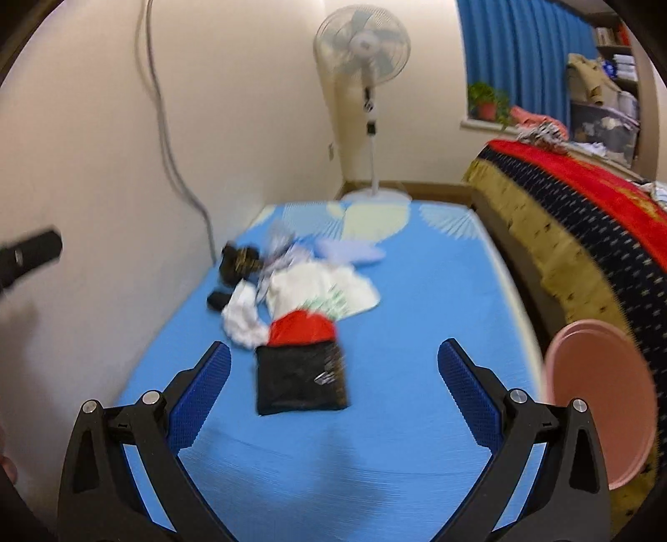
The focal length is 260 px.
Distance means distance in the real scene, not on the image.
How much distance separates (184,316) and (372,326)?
25.3cm

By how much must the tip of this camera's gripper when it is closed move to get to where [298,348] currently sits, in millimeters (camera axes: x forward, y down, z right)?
(99, 32, -33)

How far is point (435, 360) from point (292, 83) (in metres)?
0.87

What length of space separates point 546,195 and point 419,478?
0.66 meters

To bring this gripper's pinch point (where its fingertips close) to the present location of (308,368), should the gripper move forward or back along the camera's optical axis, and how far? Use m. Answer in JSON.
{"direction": "forward", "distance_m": 0.090}

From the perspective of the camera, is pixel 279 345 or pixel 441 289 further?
pixel 441 289

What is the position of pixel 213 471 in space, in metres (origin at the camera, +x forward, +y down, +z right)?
(0.154, 0.170, -0.104)

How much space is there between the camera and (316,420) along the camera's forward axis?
19.8 centimetres

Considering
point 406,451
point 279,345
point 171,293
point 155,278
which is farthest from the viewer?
point 171,293

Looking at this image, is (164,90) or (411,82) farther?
(411,82)

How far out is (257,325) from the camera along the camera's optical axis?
0.880 ft

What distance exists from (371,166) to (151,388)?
1336 mm

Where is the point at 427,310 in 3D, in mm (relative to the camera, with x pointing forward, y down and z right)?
(288, 44, 112)

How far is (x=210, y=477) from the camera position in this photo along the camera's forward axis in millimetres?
149

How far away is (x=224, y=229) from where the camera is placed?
1.444 feet

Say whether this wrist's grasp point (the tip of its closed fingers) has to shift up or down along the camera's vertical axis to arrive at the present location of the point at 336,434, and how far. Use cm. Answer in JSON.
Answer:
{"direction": "down", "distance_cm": 9.9}

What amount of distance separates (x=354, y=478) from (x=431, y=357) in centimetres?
13.9

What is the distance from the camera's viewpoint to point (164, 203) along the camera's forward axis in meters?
0.29

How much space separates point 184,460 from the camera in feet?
0.52

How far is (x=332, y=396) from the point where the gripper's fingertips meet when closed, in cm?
10.3

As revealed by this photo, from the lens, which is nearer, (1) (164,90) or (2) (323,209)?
(1) (164,90)

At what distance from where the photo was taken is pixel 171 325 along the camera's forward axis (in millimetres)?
296

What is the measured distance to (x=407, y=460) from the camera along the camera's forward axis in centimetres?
15.7

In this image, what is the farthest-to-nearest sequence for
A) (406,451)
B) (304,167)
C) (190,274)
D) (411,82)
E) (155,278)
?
(411,82) > (304,167) > (190,274) > (155,278) > (406,451)

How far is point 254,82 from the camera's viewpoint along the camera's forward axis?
1.515 ft

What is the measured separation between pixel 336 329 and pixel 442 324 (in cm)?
12.1

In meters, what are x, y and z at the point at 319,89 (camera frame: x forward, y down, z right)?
(0.956, -0.849, -0.065)
